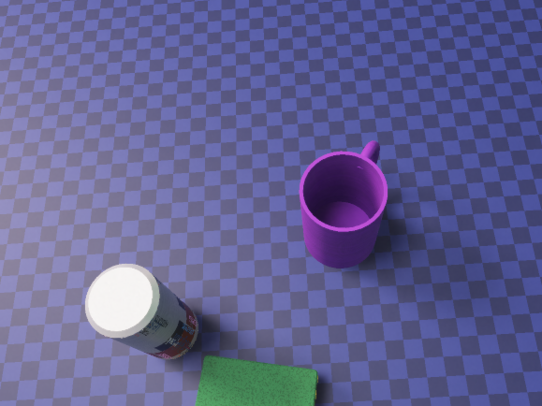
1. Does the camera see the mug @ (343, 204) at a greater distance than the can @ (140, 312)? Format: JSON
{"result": true}
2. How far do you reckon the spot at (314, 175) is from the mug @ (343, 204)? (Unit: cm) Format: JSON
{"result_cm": 8.5}
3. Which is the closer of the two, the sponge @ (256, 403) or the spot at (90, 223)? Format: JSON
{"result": "sponge @ (256, 403)"}
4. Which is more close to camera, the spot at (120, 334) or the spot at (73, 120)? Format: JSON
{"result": "spot at (120, 334)"}
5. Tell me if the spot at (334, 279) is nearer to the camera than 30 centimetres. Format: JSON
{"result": false}
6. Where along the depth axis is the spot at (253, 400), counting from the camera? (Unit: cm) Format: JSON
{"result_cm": 43.7}
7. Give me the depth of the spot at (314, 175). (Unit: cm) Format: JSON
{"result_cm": 45.4}
